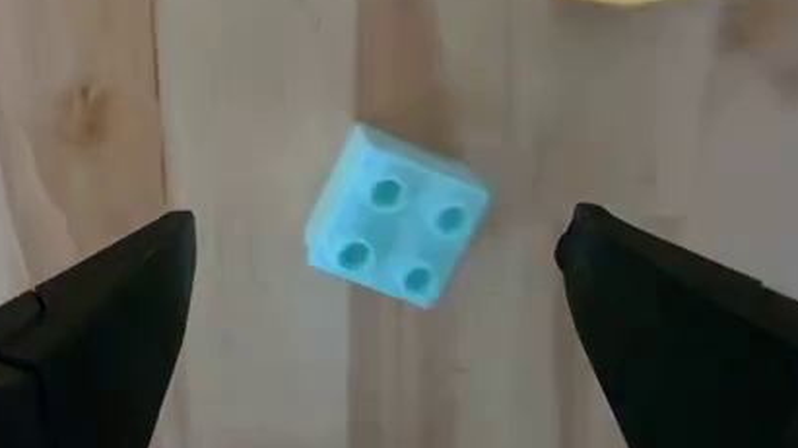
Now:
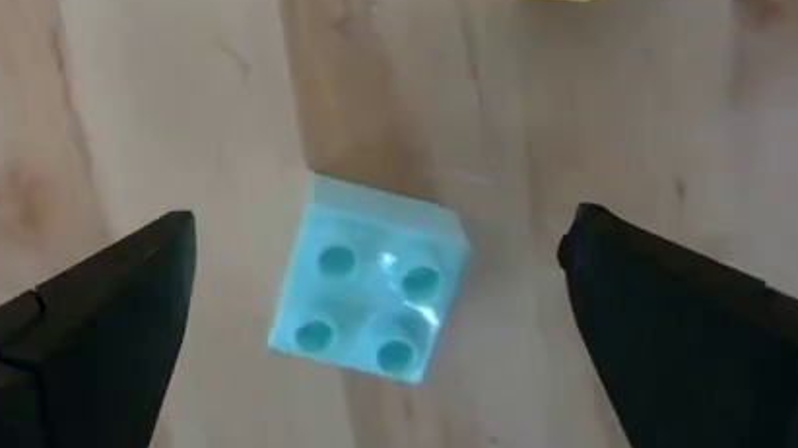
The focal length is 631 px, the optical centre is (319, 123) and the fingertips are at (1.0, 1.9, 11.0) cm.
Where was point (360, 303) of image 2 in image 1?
[396, 233]
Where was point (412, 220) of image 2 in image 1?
[446, 169]
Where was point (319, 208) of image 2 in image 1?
[374, 151]
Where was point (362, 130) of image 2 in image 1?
[405, 89]
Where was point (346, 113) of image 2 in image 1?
[395, 73]
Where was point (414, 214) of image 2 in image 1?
[446, 164]
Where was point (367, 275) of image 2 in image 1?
[408, 209]
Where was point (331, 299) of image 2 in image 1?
[372, 227]
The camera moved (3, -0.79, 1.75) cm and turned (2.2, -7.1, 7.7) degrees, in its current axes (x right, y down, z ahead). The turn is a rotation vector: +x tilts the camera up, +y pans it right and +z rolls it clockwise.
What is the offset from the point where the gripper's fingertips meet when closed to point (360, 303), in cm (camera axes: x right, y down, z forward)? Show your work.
In image 1: (396, 233)
Lens distortion: small
With the camera's turn undone = (396, 233) rotated by (-2.2, 7.1, -7.7) degrees = (494, 244)
Parallax in x = 494 - 360 = 134 px
Pixels from centre = 494 - 319 = 175 px
Depth = (focal length * move right - pixels from centre * move ahead) / parallax = (631 * 3 - 175 * 1.75) / 134 = (1893 - 306.25) / 134 = 1586.75 / 134 = 11.8 cm
Right of the camera = (x - centre x) * depth / focal length = (360 - 319) * 11.8 / 631 = 0.8 cm
Down from the camera = (y - centre y) * depth / focal length = (303 - 123) * 11.8 / 631 = 3.4 cm
Offset = (right, down, depth) - fingertips = (0.8, 3.4, 11.8) - (1.0, 1.9, 11.0) = (-0.2, 1.5, 0.8) cm
Between the fingers? maybe
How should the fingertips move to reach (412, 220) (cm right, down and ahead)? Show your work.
In image 1: (446, 169)
Lens distortion: small
With the camera's turn undone = (446, 169) rotated by (-2.2, 7.1, -7.7) degrees = (537, 172)
Parallax in x = 537 - 412 = 125 px
Pixels from centre = 537 - 319 = 218 px
Depth = (focal length * move right - pixels from centre * move ahead) / parallax = (631 * 3 - 218 * 1.75) / 125 = (1893 - 381.5) / 125 = 1511.5 / 125 = 12.1 cm
Right of the camera = (x - centre x) * depth / focal length = (412 - 319) * 12.1 / 631 = 1.8 cm
Down from the camera = (y - centre y) * depth / focal length = (220 - 123) * 12.1 / 631 = 1.9 cm
Offset = (right, down, depth) - fingertips = (1.8, 1.9, 12.1) - (1.0, 1.9, 11.0) = (0.8, 0.0, 1.1) cm
Between the fingers? maybe
